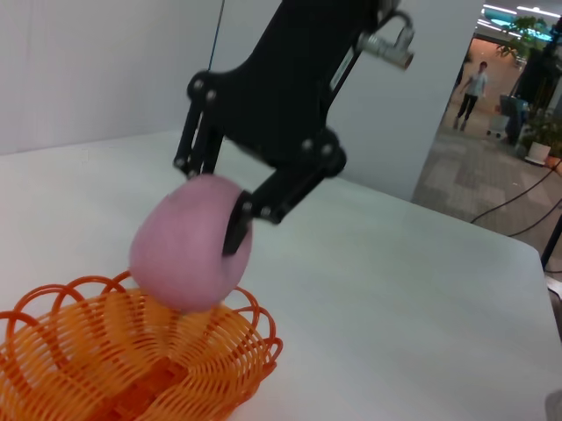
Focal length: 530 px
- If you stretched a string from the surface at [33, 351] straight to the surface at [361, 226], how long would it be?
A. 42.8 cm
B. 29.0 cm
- A
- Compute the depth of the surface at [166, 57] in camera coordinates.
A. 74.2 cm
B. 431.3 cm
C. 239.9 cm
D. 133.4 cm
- A
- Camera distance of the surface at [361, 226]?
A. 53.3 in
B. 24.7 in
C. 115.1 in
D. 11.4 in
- B
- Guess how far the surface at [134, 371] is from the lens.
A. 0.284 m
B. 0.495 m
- A
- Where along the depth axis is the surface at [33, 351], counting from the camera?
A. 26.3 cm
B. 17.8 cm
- A
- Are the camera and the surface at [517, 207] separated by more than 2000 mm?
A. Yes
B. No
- A
